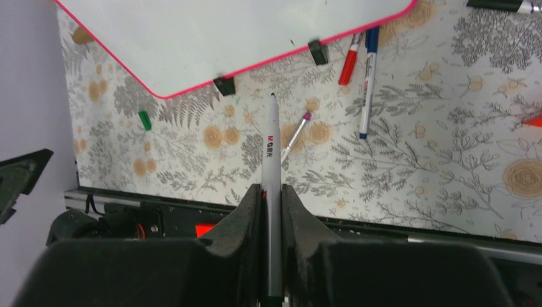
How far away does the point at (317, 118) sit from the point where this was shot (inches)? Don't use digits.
fourteen inches
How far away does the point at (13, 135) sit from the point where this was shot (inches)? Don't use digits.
twenty-six inches
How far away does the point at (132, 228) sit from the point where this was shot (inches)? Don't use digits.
twenty-two inches
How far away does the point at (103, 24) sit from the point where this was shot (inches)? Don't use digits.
fifteen inches
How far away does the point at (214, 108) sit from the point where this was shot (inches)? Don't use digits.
eighteen inches
